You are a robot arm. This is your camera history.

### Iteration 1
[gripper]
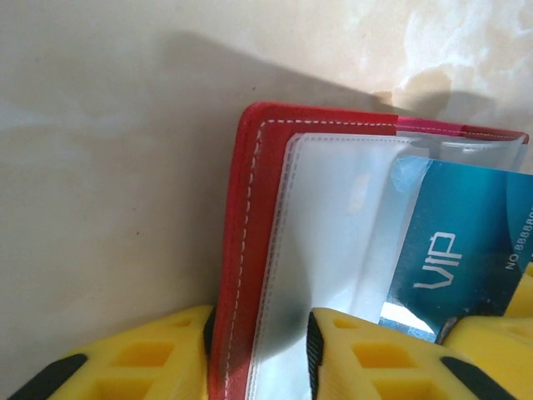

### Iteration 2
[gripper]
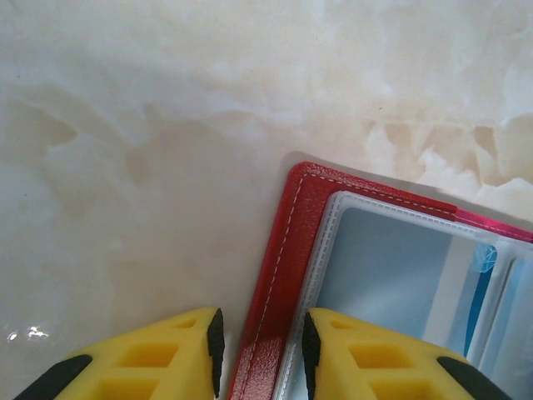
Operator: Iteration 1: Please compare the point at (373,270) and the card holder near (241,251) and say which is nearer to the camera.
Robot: Depth-wise, of the point at (373,270) and the card holder near (241,251), the nearer is the card holder near (241,251).
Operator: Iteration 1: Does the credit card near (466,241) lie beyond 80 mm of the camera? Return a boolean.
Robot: true
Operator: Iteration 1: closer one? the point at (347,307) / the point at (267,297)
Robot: Looking at the point at (347,307) and the point at (267,297), the camera sits closer to the point at (267,297).
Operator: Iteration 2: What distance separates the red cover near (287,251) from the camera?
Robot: The distance from the camera to the red cover near (287,251) comes out to 94 mm.
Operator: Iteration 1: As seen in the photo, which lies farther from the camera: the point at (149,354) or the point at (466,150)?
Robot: Looking at the point at (149,354) and the point at (466,150), the one further back is the point at (466,150).
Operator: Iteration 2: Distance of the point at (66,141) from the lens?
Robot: The point at (66,141) is at a depth of 75 mm.
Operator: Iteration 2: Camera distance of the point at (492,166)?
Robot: Along the camera's viewing axis, the point at (492,166) is 117 mm out.
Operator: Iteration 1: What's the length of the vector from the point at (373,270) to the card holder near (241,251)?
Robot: A straight line from the point at (373,270) to the card holder near (241,251) would be 59 mm long.
